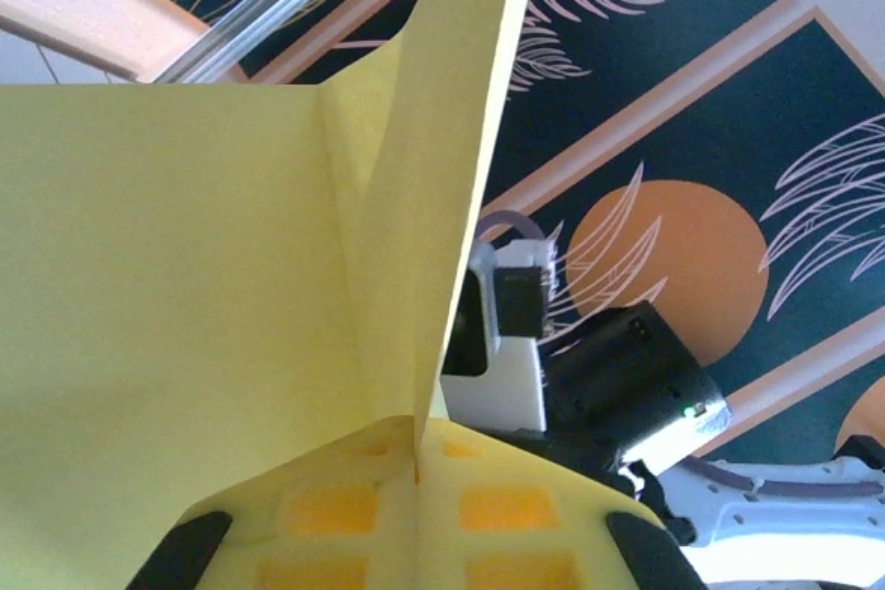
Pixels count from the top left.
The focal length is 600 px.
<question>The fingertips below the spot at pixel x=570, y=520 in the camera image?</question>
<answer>No.</answer>
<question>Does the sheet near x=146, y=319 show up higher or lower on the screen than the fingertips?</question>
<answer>Higher.</answer>
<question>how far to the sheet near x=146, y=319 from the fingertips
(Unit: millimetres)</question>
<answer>96 millimetres.</answer>
